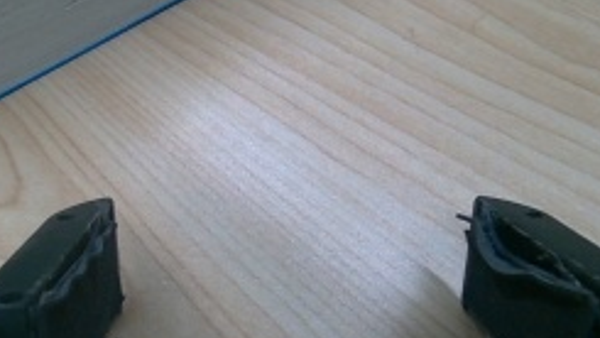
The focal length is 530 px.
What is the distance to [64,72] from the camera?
13.0cm

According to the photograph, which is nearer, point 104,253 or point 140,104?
point 104,253

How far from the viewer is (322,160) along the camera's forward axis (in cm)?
12.4

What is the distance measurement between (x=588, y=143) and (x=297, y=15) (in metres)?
0.08

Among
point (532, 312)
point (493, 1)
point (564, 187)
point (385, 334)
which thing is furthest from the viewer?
point (493, 1)

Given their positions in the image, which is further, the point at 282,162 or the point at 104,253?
the point at 282,162

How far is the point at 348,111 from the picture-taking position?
0.13m

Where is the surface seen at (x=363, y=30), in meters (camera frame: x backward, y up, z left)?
(-0.149, 0.037, -0.017)

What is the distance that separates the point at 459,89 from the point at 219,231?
7.2 cm

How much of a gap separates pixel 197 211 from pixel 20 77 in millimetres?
57

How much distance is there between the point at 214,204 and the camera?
11.5cm

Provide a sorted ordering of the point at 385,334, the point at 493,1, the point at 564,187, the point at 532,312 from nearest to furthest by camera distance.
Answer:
the point at 532,312 < the point at 385,334 < the point at 564,187 < the point at 493,1

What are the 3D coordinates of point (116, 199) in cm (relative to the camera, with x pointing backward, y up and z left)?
(-11.3, -0.7, 4.0)

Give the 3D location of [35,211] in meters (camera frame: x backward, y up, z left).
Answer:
(-0.109, -0.009, 0.057)

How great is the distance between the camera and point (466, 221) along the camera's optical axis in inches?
4.70

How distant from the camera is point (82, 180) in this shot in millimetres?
114

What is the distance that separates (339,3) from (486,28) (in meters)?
0.04

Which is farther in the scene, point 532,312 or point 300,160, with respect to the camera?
point 300,160

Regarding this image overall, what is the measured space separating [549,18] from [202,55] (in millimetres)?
98

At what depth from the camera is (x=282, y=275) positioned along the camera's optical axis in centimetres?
10.8

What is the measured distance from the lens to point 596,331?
66 mm

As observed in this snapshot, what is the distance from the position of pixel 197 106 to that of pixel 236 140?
0.01 meters

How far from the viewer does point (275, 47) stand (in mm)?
142
